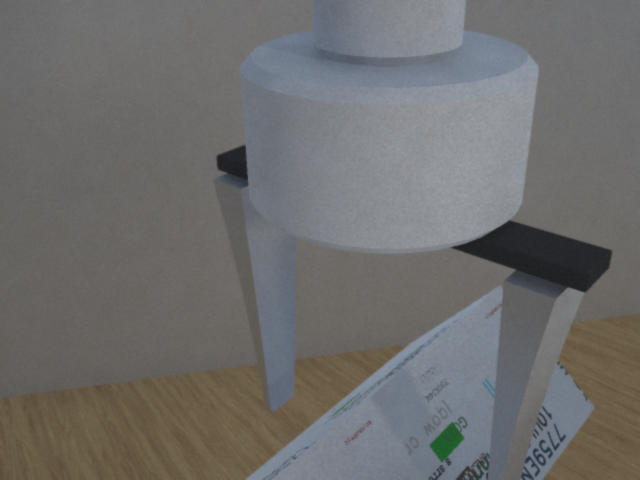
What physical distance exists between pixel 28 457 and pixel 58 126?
1084 mm

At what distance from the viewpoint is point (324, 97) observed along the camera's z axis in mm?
165

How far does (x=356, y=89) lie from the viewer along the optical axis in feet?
0.535

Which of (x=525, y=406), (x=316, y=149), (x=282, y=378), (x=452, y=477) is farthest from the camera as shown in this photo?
(x=282, y=378)

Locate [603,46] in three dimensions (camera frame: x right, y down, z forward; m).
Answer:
(1.292, -0.882, 3.190)

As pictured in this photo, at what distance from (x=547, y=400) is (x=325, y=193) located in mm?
174

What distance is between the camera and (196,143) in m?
2.589

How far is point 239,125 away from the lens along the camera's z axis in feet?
8.645

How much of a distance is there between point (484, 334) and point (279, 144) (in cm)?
15.8

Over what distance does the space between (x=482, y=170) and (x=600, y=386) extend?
282.0cm

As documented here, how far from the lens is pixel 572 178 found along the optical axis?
10.764 feet

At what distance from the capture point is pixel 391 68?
178mm

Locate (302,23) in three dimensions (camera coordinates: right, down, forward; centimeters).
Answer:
(-6.6, -81.8, 264.4)

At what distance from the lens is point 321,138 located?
169 mm

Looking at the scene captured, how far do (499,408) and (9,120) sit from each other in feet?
8.006

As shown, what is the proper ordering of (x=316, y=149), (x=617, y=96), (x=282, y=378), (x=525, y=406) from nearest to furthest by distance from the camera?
(x=316, y=149)
(x=525, y=406)
(x=282, y=378)
(x=617, y=96)

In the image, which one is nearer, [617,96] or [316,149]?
[316,149]

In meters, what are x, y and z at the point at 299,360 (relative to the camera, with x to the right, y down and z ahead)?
(-0.085, 0.502, 2.919)

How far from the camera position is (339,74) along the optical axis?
6.84 inches

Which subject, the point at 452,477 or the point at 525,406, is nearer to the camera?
the point at 525,406

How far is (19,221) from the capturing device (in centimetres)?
241.6

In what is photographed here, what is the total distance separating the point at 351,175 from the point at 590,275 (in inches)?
2.52

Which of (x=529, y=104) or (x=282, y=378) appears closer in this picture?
(x=529, y=104)
